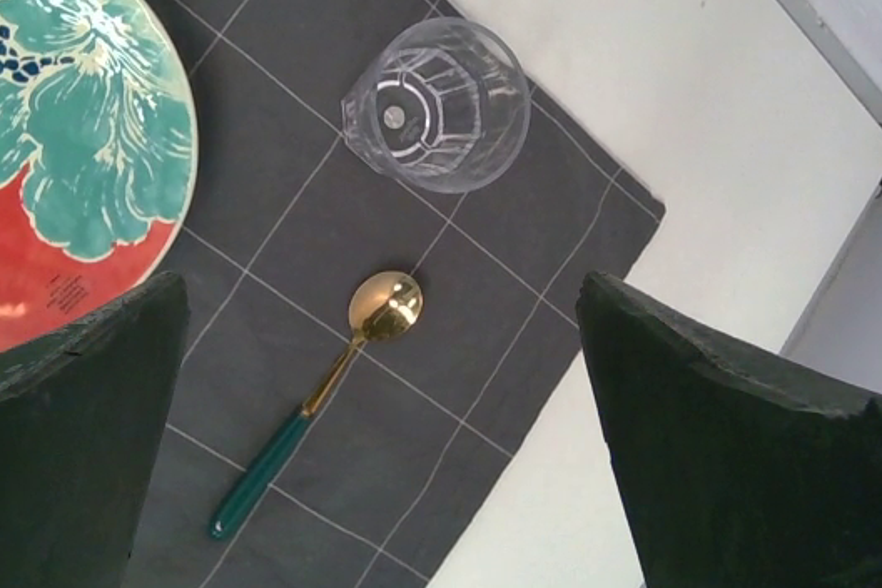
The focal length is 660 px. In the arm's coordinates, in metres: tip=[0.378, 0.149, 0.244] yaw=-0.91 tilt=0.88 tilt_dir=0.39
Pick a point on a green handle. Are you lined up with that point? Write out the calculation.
Green handle: at (241, 498)
Where the gripper would land if lowered vertically: (257, 216)
Error right in the image: about -0.013 m
Error up in the image: about -0.161 m
Image right, in the arm's axes = (cos(yaw), sin(yaw)) = (cos(-0.91), sin(-0.91)) = (0.614, -0.790)
Image up, in the arm's axes = (-sin(yaw), cos(yaw)) = (0.790, 0.614)
Move = error right * image right + error up * image up = -0.013 * (0.614, -0.790) + (-0.161) * (0.790, 0.614) = (-0.135, -0.089) m
Goal = tip + move = (0.378, 0.149) + (-0.135, -0.089) = (0.243, 0.060) m
Length of the move = sqrt((-0.135)^2 + (-0.089)^2) = 0.162 m
Lined up (within 0.02 m)? 0.162 >= 0.02, so no
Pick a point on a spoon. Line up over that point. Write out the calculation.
Spoon: at (386, 303)
Where the gripper would land if lowered vertically: (257, 216)
Error right in the image: about 0.070 m
Error up in the image: about -0.050 m
Image right, in the arm's axes = (cos(yaw), sin(yaw)) = (cos(-0.91), sin(-0.91)) = (0.614, -0.790)
Image up, in the arm's axes = (-sin(yaw), cos(yaw)) = (0.790, 0.614)
Move = error right * image right + error up * image up = 0.070 * (0.614, -0.790) + (-0.050) * (0.790, 0.614) = (0.003, -0.086) m
Goal = tip + move = (0.378, 0.149) + (0.003, -0.086) = (0.381, 0.063) m
Length of the move = sqrt(0.003^2 + (-0.086)^2) = 0.086 m
Lined up to begin with (within 0.02 m)? 0.086 >= 0.02, so no
